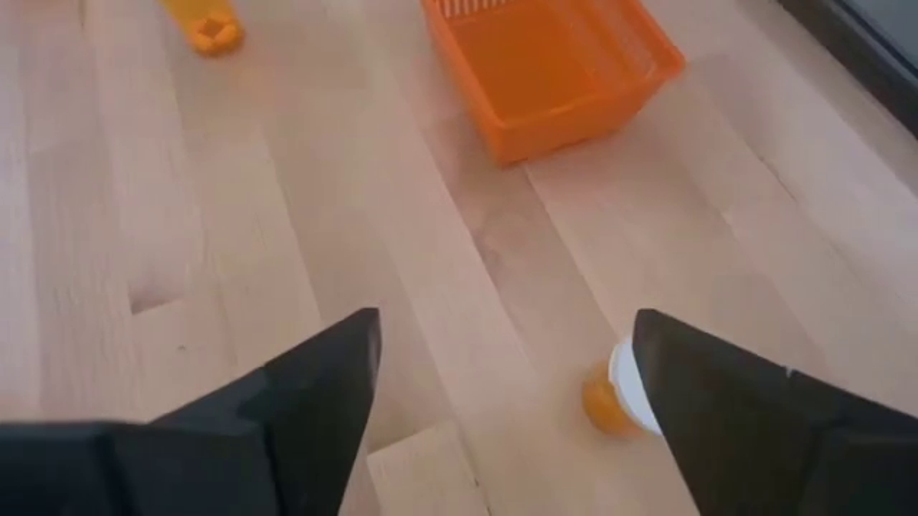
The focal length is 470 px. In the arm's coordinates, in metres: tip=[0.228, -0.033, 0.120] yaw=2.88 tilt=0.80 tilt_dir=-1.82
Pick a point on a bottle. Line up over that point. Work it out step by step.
Bottle: pixel (617, 403)
Going straight down, the gripper lands at: (483, 410)
Offset right in the image ≈ 0.054 m
Offset up in the image ≈ -0.002 m
Image right, in the arm's axes = (cos(yaw), sin(yaw)) = (cos(2.88), sin(2.88)) = (-0.966, 0.259)
Image up, in the arm's axes = (-sin(yaw), cos(yaw)) = (-0.259, -0.966)
Move = offset right × image right + offset up × image up = 0.054 × (-0.966, 0.259) + (-0.002) × (-0.259, -0.966) = (-0.052, 0.016) m
Goal = tip + move = (0.228, -0.033) + (-0.052, 0.016) = (0.176, -0.017) m
Length of the move = √((-0.052)² + 0.016²) = 0.054 m
Lined up before the move (within 0.02 m)? 0.054 ≥ 0.02, so no
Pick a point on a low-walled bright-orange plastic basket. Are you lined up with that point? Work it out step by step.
Low-walled bright-orange plastic basket: pixel (560, 63)
Going straight down, the gripper lands at: (483, 410)
Offset right in the image ≈ 0.056 m
Offset up in the image ≈ 0.226 m
Image right, in the arm's axes = (cos(yaw), sin(yaw)) = (cos(2.88), sin(2.88)) = (-0.966, 0.259)
Image up, in the arm's axes = (-sin(yaw), cos(yaw)) = (-0.259, -0.966)
Move = offset right × image right + offset up × image up = 0.056 × (-0.966, 0.259) + 0.226 × (-0.259, -0.966) = (-0.113, -0.204) m
Goal = tip + move = (0.228, -0.033) + (-0.113, -0.204) = (0.115, -0.237) m
Length of the move = √((-0.113)² + (-0.204)²) = 0.233 m
Lined up (within 0.02 m)? 0.233 ≥ 0.02, so no
